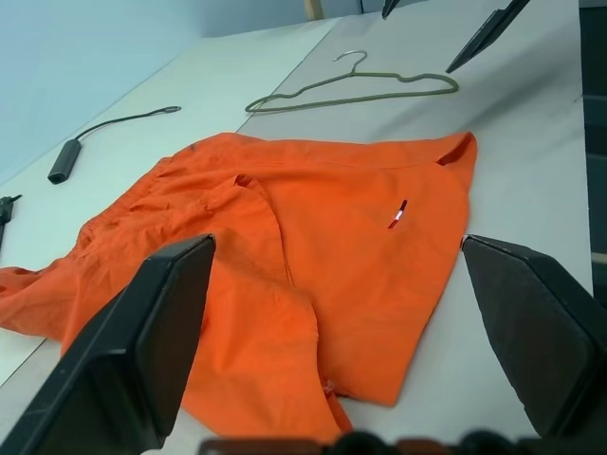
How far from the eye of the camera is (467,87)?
15.63 inches

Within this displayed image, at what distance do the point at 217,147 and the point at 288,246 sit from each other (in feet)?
0.597

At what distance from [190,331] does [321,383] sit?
0.141 metres

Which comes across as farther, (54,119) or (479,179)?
(54,119)

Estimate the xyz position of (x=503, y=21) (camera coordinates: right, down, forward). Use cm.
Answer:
(15.7, -16.6, 28.9)

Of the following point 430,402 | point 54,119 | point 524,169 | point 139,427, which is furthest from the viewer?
point 54,119

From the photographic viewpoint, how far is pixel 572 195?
0.261 metres

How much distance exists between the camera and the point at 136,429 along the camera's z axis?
6.6 centimetres

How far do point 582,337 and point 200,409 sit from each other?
0.665ft

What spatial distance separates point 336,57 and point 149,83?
424mm

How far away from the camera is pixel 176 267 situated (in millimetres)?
77

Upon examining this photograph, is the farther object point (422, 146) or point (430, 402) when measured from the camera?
point (422, 146)

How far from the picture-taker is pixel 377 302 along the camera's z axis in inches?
9.45

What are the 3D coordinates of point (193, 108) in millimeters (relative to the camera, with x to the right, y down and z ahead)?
(-179, -197, 597)

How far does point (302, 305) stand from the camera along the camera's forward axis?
240mm

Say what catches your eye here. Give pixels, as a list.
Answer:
- wire hanger (354, 87)

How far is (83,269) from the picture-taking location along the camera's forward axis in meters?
0.299

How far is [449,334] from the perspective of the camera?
0.702 feet
